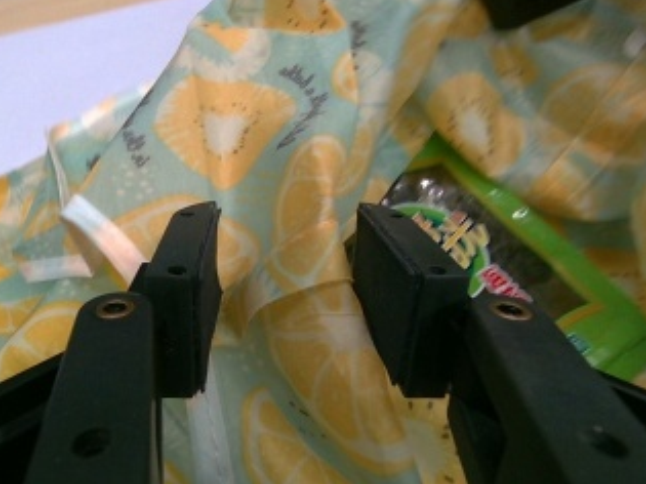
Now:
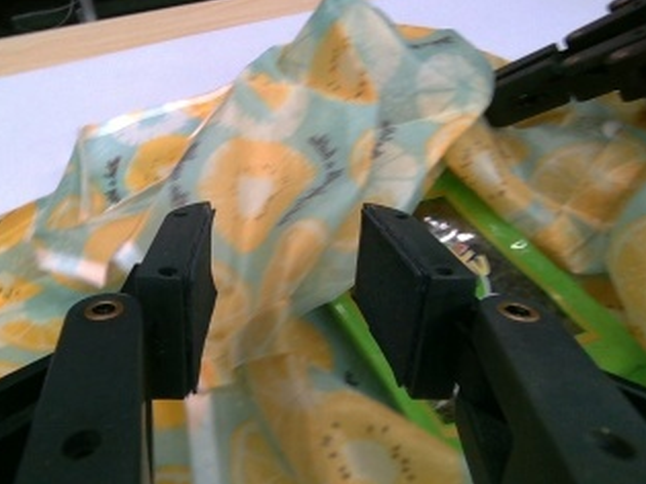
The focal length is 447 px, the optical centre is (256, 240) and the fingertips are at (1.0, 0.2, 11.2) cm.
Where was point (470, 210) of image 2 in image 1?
[468, 177]
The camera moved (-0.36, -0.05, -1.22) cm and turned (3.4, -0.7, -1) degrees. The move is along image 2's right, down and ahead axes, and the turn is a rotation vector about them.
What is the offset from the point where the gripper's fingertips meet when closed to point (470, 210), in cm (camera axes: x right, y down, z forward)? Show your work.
Match in image 1: (468, 177)
Lens distortion: small
Corrected for the turn = (468, 177) rotated by (-3.4, 0.7, 1) degrees = (474, 207)
Shift in x = 474 - 470 = 4 px, too small to triangulate
Estimated depth ≈ 22.3 cm
Right of the camera = (x - centre x) × depth / focal length = (470 - 256) × 22.3 / 447 = 10.7 cm
Down from the camera = (y - centre y) × depth / focal length = (210 - 240) × 22.3 / 447 = -1.5 cm
Offset = (right, down, depth) - fingertips = (10.7, -1.5, 22.3) - (1.0, 0.2, 11.2) = (9.7, -1.7, 11.1) cm
Would closing now pinch that exact spot? no
